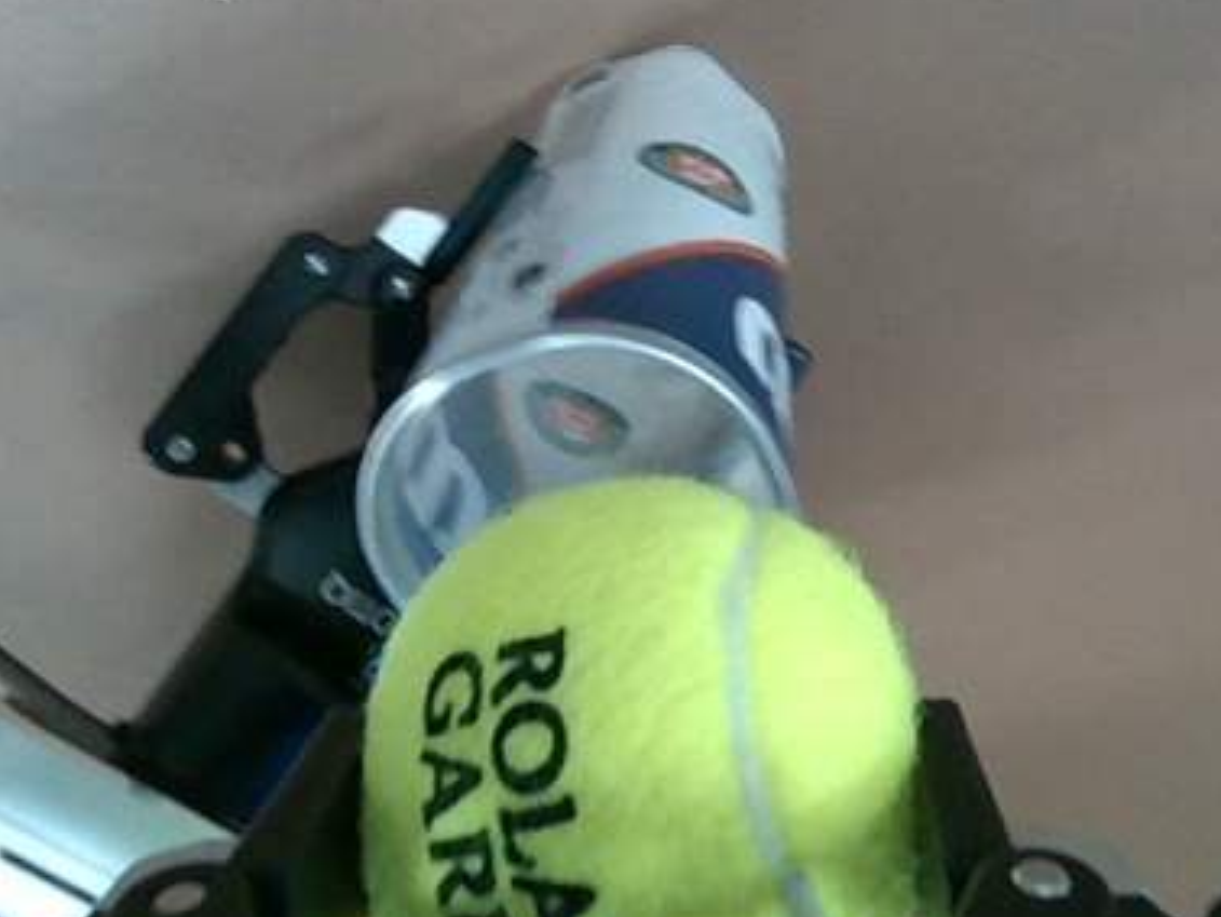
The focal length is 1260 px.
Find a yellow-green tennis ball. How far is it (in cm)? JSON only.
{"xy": [642, 711], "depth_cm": 12.7}
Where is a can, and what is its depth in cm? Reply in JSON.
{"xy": [607, 345], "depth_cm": 20.3}
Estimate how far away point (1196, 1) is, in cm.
38.0
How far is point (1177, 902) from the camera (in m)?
0.57
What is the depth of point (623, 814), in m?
0.12
